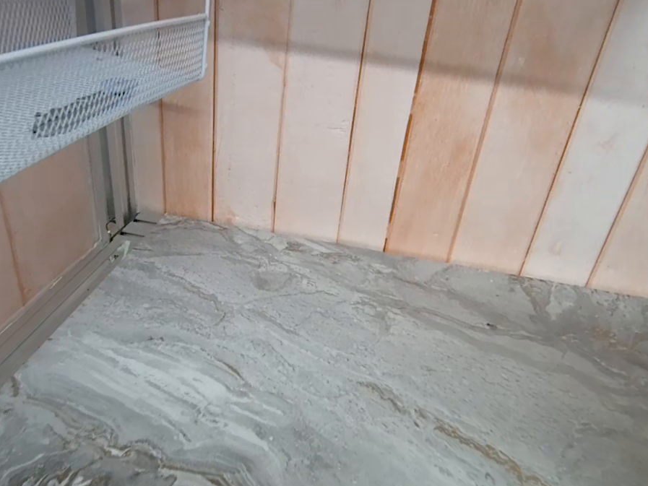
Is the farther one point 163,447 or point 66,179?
point 66,179

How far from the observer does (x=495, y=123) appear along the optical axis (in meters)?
0.45

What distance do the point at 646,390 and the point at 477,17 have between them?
294mm

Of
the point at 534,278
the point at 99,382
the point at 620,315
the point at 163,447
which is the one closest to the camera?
the point at 163,447

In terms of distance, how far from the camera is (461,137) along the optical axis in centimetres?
46.1

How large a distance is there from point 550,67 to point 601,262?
0.588 feet

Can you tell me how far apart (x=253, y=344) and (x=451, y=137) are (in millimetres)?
260

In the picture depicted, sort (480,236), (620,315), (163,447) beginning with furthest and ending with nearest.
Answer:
(480,236) → (620,315) → (163,447)

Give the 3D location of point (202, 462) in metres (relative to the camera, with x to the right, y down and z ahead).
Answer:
(-0.065, 0.109, 0.244)

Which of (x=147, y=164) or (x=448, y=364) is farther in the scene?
(x=147, y=164)

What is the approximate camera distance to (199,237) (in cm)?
45.0

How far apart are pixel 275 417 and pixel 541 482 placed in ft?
0.49

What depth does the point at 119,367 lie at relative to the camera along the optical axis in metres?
0.29

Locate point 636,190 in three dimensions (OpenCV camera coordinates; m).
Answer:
(0.275, -0.041, 0.459)

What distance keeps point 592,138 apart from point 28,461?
47.7cm

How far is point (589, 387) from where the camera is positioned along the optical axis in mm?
337

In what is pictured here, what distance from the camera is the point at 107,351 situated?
0.998 ft

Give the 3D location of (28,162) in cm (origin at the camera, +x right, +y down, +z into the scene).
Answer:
(-13.8, -3.4, 21.9)

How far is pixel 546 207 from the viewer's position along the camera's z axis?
1.551 feet

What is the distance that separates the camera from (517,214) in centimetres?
47.9

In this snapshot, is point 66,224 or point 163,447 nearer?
point 163,447

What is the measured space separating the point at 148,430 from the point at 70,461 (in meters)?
0.04

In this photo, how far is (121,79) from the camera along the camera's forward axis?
0.29 m
